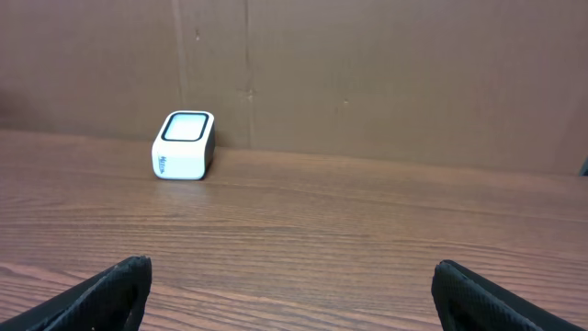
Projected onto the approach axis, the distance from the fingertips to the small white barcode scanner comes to 15.1 inches.
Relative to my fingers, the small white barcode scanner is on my left.
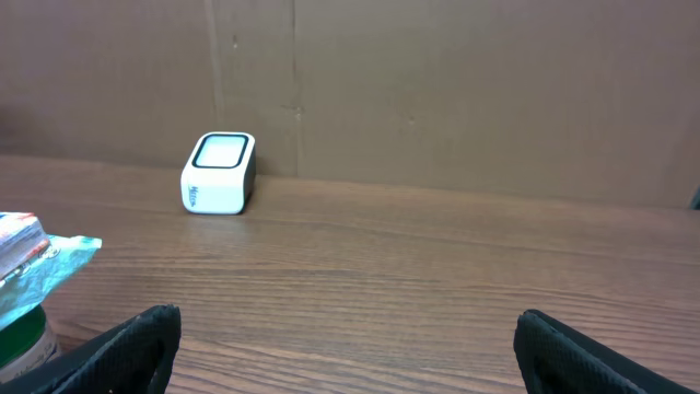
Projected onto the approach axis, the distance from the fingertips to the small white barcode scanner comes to 15.2 inches.
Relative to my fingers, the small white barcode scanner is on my left.
